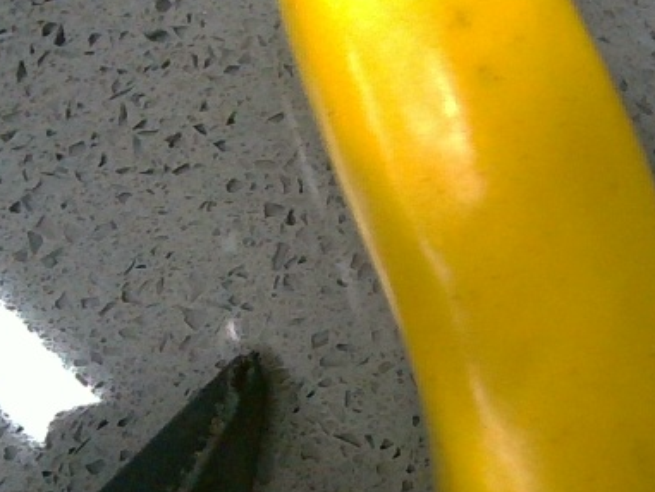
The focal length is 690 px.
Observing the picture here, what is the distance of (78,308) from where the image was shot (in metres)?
0.10

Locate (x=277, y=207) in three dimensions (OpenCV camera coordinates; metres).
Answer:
(-0.007, -0.006, 0.107)

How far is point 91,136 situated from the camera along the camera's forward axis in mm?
106

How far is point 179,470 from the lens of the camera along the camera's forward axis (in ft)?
0.27

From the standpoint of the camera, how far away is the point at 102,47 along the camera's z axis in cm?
10.6

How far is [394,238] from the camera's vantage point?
0.254ft

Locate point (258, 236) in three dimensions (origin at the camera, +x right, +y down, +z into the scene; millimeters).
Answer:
(-10, -2, 106)

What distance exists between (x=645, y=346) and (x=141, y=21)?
0.09 meters

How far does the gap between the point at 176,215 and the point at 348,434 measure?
0.138ft

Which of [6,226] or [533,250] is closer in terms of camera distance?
[533,250]

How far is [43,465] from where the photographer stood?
0.10 meters

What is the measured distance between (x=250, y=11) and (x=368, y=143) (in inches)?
1.73

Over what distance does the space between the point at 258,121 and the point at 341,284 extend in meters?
0.03

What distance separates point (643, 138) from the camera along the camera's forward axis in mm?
113

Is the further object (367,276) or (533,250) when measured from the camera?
(367,276)

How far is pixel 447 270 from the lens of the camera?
73mm

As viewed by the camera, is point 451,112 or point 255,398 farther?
point 255,398

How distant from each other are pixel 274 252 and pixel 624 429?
0.06 meters

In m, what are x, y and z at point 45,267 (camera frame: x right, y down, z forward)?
(-0.041, 0.003, 0.104)

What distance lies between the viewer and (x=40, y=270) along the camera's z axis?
10.4 cm
